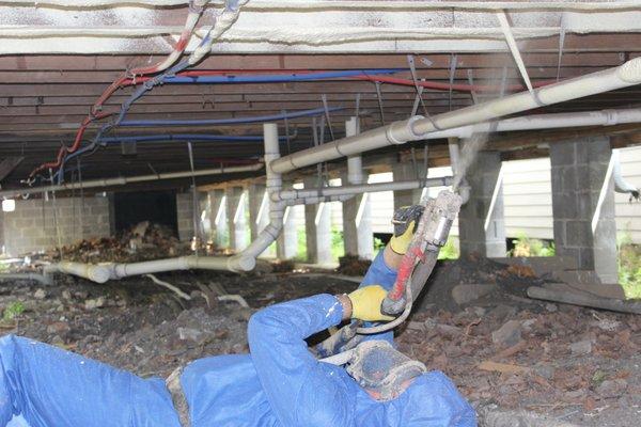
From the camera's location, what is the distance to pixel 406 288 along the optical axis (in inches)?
109

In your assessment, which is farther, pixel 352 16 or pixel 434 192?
pixel 434 192

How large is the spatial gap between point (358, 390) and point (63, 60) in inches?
94.5

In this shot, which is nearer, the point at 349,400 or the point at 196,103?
the point at 349,400

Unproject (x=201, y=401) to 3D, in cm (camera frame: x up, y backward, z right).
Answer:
(-72, -287, -45)

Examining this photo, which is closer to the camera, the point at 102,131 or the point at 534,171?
the point at 102,131

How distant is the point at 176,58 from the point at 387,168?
9093 millimetres

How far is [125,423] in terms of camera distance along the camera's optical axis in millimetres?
2863

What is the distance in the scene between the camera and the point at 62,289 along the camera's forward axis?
33.6ft

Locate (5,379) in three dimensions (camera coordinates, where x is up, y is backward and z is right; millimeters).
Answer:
(-590, -2688, -1117)

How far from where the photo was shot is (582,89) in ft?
10.1

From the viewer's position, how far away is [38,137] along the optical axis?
6957mm

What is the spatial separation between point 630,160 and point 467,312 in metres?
5.99

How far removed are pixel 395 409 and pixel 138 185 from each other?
1341 centimetres

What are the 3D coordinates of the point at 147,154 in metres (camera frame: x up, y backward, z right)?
(0.73, -9.37, -2.14)

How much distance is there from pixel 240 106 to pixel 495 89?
2.09m

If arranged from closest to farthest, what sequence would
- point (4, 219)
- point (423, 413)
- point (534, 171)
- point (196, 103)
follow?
point (423, 413)
point (196, 103)
point (534, 171)
point (4, 219)

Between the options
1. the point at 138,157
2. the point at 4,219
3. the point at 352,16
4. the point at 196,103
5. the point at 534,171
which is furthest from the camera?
the point at 4,219

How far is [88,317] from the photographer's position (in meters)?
7.48

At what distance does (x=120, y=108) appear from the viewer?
554 cm

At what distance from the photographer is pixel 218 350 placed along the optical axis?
535cm

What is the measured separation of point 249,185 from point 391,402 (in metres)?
14.7

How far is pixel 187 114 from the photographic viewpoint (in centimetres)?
620
